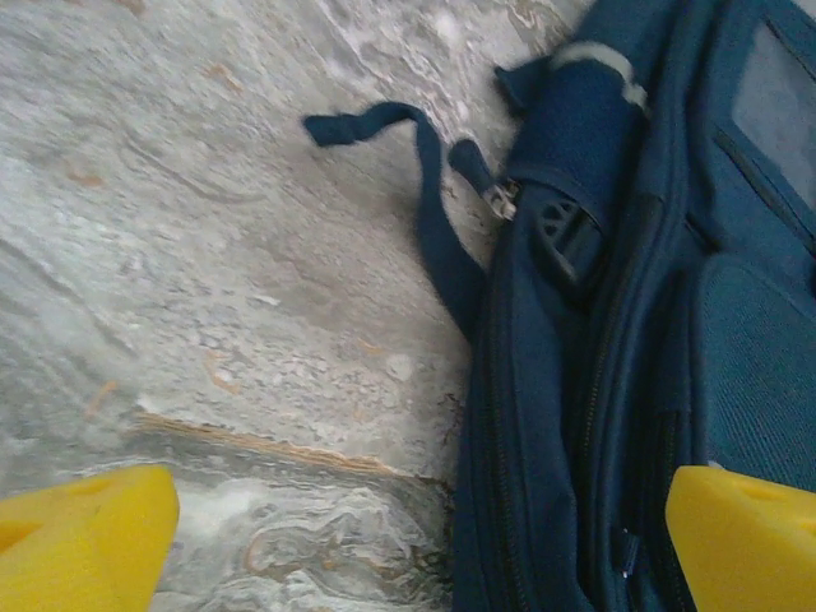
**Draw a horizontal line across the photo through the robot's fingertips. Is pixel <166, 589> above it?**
no

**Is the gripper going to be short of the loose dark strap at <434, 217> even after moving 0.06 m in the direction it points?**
yes

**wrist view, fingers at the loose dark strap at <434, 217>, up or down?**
up

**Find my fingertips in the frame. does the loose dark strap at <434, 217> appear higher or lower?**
higher

